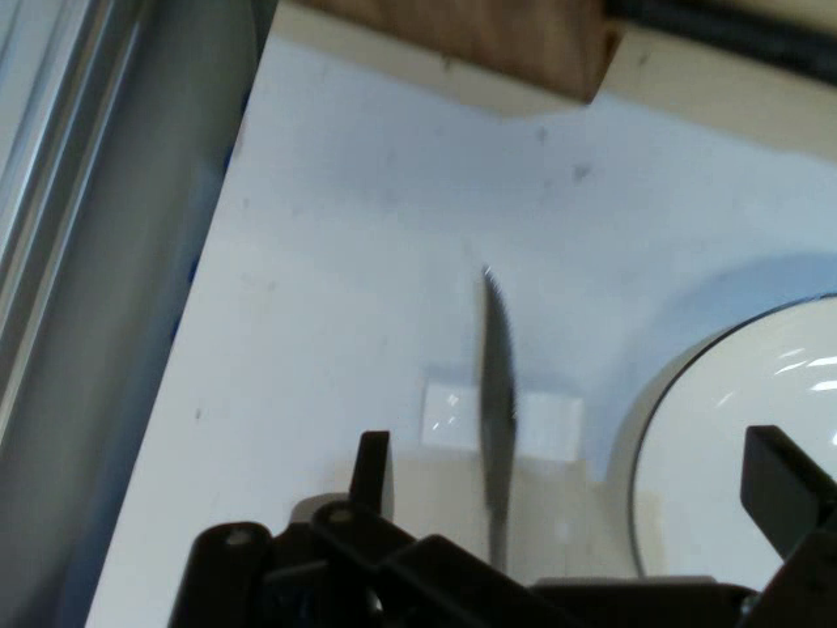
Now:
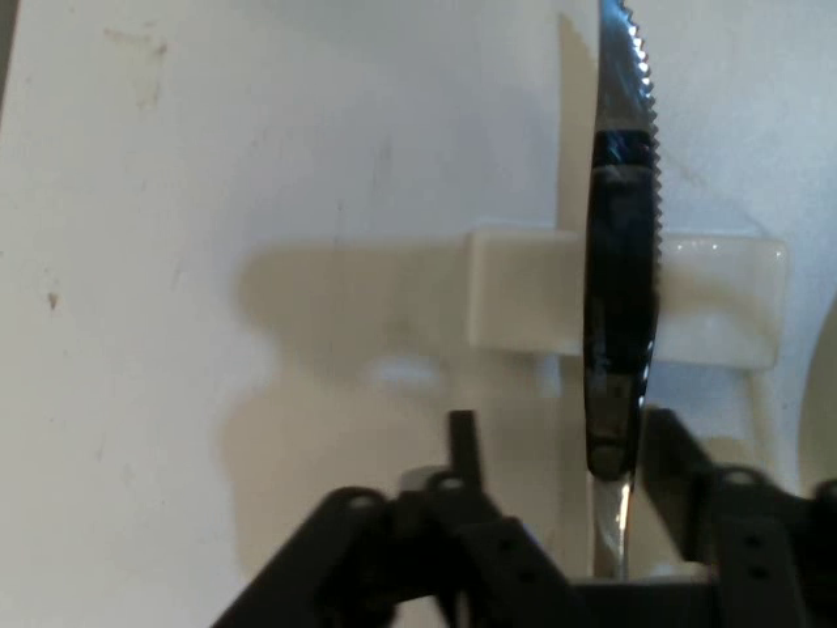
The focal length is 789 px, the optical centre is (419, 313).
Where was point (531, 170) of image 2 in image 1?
[461, 353]
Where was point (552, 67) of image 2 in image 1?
[472, 300]
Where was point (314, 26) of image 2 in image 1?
[351, 275]
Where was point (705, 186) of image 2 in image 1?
[551, 364]
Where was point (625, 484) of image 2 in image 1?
[504, 527]
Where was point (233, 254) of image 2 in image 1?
[299, 394]
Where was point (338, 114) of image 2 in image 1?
[360, 320]
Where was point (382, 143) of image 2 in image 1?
[383, 336]
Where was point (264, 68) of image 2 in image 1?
[323, 296]
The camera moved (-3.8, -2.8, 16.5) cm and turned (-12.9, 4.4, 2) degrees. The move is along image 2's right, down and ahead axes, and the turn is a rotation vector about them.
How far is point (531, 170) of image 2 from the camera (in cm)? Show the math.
Same point in image 1: (461, 353)
Lens distortion: small
With the camera's turn undone = (461, 353) rotated by (12.9, -4.4, -2) degrees = (399, 173)
Disparity in x = 399 - 531 = -132 px
Pixels from centre = 399 - 419 = -20 px
Depth = (focal length · move right - pixels from centre · move ahead) / disparity = (789 · (-3.8) - (-20) · 16.5) / (-132) = (-2998.2 - (-330)) / (-132) = -2668.2 / (-132) = 20.2 cm
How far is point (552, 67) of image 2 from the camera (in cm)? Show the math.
Same point in image 1: (472, 300)
Lens distortion: small
With the camera's turn undone = (472, 300) rotated by (12.9, -4.4, -2) degrees = (408, 118)
Disparity in x = 408 - 552 = -144 px
Pixels from centre = 408 - 419 = -11 px
Depth = (focal length · move right - pixels from centre · move ahead) / disparity = (789 · (-3.8) - (-11) · 16.5) / (-144) = (-2998.2 - (-181.5)) / (-144) = -2816.7 / (-144) = 19.6 cm
